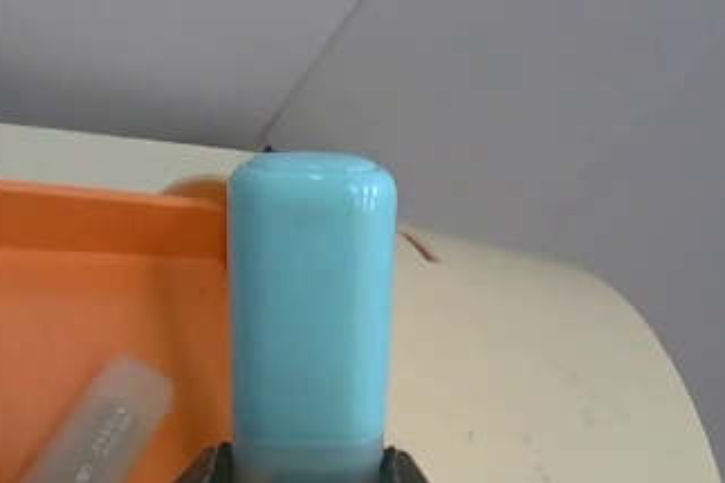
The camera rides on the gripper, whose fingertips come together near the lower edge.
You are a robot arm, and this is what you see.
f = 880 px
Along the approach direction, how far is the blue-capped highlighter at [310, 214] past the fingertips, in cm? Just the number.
1.1
